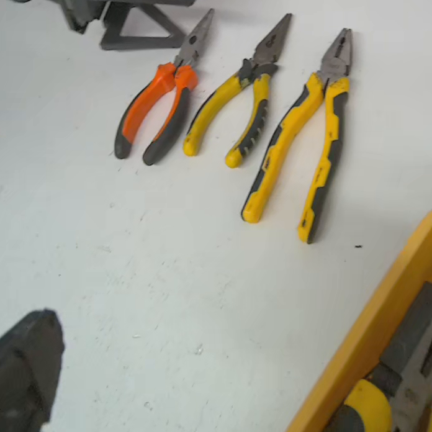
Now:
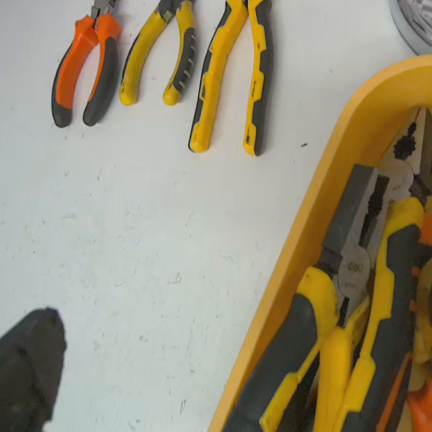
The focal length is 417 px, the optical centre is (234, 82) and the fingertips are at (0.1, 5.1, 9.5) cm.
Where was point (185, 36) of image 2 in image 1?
[259, 106]
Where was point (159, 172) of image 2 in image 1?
[204, 231]
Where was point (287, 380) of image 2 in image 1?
out of view
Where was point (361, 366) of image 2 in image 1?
out of view
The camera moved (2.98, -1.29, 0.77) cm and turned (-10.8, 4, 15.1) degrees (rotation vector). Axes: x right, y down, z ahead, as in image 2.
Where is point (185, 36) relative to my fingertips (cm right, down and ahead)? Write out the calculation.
In image 1: (259, 106)
Lens distortion: small
Without the rotation = (259, 106) rotated by (10.8, -4, -15.1) degrees = (225, 24)
Disparity in x = 225 - 185 = 40 px
Pixels from centre = 225 - 234 = -9 px
Depth = (focal length * move right - pixels from centre * move ahead) / disparity = (417 * 2.98 - (-9) * 0.77) / 40 = (1242.66 - (-6.93)) / 40 = 1249.59 / 40 = 31.2 cm
Right of the camera ~ -3.6 cm
Down from the camera ~ -3.2 cm
From the fingertips = (right, down, depth) - fingertips = (-3.6, -3.2, 31.2) - (0.1, 5.1, 9.5) = (-3.7, -8.3, 21.7) cm
Between the fingers? no
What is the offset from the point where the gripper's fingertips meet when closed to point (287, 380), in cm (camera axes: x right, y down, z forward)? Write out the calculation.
In image 1: out of view, so can't triangulate
Depth ~ 15.8 cm
Right of the camera ~ 1.9 cm
Down from the camera ~ 10.6 cm
From the fingertips = (right, down, depth) - fingertips = (1.9, 10.6, 15.8) - (0.1, 5.1, 9.5) = (1.8, 5.5, 6.3) cm
Between the fingers? no
